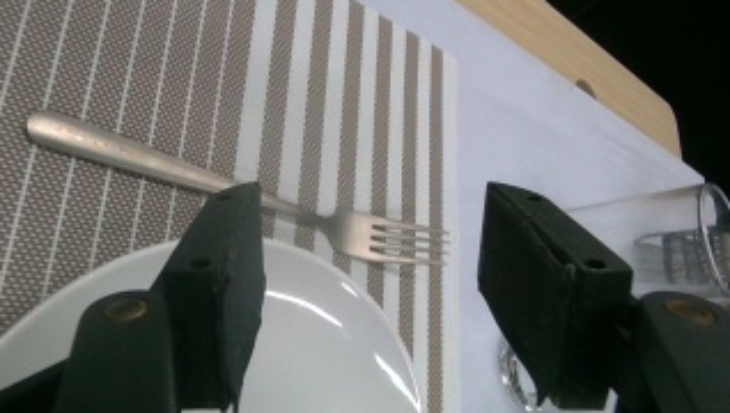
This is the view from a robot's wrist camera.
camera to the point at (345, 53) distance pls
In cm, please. Approximately 27.1 cm.
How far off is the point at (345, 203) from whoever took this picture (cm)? It's roughly 25.4 cm from the lens.
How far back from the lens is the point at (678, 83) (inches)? Around 54.0 in.
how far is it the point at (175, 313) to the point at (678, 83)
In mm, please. Close to 1592 mm.
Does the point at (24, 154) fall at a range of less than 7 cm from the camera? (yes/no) no
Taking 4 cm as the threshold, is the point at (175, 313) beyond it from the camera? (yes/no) yes
